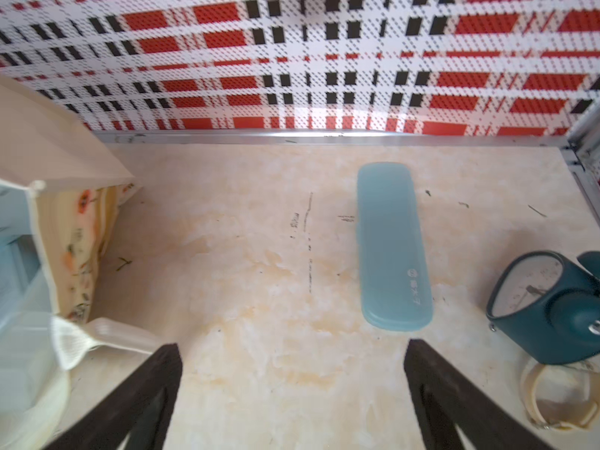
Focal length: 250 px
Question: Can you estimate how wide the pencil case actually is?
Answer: 0.077 meters.

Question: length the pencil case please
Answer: 0.217 meters.

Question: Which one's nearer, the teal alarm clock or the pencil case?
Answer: The teal alarm clock.

